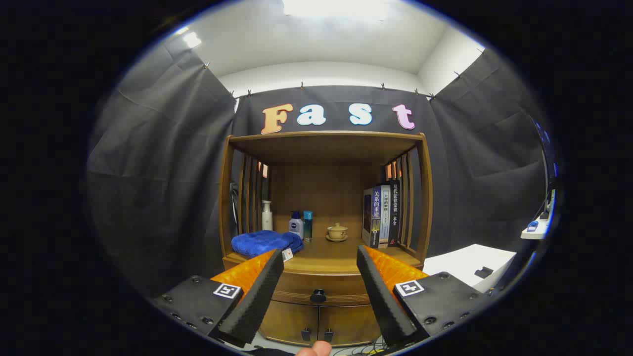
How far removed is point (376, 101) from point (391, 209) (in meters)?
1.409

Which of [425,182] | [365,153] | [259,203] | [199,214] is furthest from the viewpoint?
[199,214]

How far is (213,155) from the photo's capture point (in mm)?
1054

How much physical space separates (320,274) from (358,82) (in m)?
2.015

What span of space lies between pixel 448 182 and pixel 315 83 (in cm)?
180.1

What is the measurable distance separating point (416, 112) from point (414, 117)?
0.098m

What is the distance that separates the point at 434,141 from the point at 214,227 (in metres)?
2.074

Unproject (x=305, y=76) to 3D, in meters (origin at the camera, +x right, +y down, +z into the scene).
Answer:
(-0.178, -1.485, 1.515)

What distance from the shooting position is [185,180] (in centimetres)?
76.0

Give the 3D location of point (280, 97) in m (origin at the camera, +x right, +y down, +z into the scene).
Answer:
(-0.430, -1.058, 1.448)

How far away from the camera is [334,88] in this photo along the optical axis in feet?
4.681

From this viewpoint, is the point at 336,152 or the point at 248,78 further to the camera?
the point at 248,78

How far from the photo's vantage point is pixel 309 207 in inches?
29.85

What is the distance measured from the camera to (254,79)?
5.056 ft

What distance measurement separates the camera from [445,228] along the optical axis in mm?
1064

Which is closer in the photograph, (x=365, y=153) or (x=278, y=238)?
(x=278, y=238)

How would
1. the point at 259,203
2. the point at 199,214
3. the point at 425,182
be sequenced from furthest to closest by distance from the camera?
the point at 199,214, the point at 259,203, the point at 425,182

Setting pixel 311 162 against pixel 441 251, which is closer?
pixel 311 162

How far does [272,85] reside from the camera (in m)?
1.510

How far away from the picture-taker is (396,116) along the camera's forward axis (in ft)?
4.401

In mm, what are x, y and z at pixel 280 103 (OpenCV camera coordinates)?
(-413, -964, 1438)

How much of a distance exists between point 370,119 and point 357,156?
0.988m

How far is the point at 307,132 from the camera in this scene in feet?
1.370
